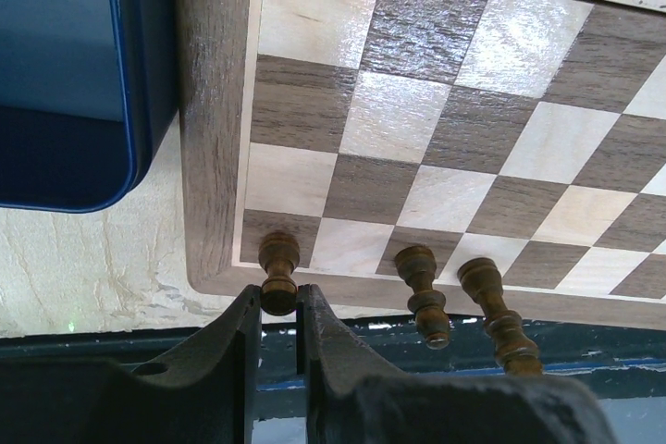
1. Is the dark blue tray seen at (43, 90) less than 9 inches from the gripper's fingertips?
yes
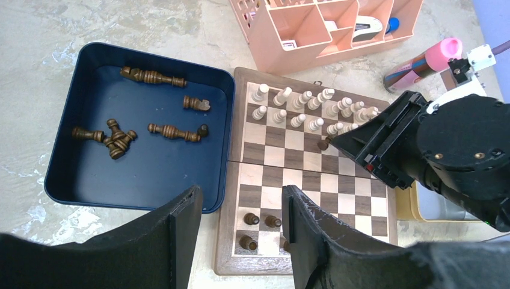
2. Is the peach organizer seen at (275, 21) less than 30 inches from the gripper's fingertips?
yes
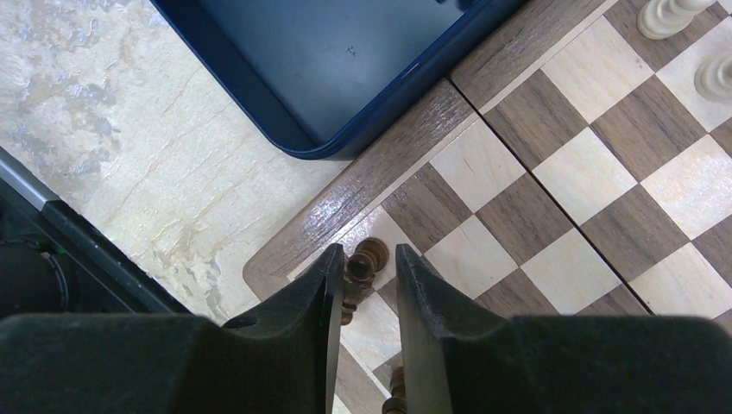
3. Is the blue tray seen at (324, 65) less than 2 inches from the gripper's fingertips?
no
